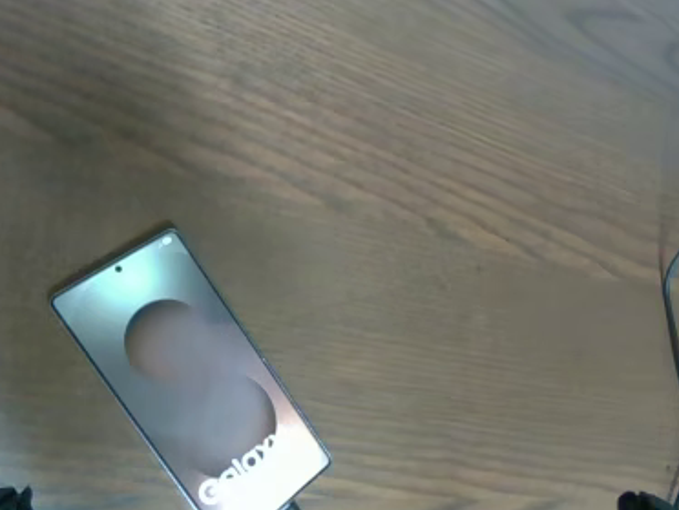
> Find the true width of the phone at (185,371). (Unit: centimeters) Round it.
Somewhere near 8 cm.
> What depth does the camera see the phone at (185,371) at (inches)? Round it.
Around 13 in.
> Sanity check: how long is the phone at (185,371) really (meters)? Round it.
Estimated 0.16 m.
